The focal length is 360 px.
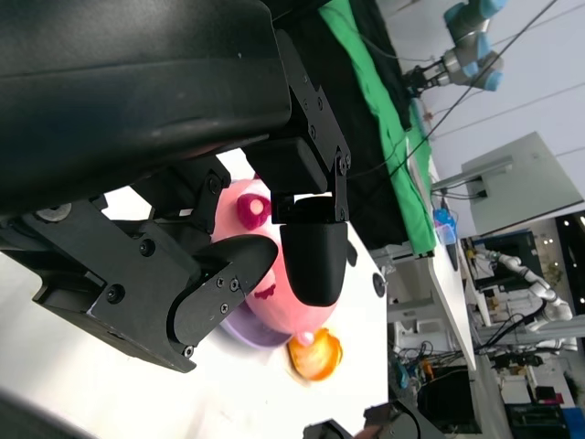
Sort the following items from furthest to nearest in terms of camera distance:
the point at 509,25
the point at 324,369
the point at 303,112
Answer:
1. the point at 509,25
2. the point at 324,369
3. the point at 303,112

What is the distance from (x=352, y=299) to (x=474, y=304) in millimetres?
2526

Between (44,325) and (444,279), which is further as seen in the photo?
(444,279)

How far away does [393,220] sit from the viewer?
3.490ft

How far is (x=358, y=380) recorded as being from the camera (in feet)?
2.00

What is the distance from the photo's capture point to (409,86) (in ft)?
4.30

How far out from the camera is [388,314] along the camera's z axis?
1.43 meters

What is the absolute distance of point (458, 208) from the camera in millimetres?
2007

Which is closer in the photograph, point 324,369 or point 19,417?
point 19,417

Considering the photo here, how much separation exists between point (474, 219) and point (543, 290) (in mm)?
945

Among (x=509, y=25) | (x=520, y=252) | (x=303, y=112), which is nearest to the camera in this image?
(x=303, y=112)

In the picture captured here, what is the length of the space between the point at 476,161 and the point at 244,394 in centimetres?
153.8

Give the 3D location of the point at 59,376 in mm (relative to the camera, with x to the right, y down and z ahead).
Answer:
(-155, 103, 235)

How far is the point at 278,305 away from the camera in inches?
13.54

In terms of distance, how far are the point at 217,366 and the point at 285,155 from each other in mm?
296

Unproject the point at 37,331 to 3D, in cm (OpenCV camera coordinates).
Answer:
(-16.7, 7.2, 23.1)

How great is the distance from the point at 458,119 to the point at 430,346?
4.846 feet

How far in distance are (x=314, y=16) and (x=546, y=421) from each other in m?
5.28

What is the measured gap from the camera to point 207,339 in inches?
13.92

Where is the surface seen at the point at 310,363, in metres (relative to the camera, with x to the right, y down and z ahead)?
(0.016, 0.178, 0.446)

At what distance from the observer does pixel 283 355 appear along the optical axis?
0.45m

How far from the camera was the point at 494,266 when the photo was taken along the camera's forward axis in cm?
242.3
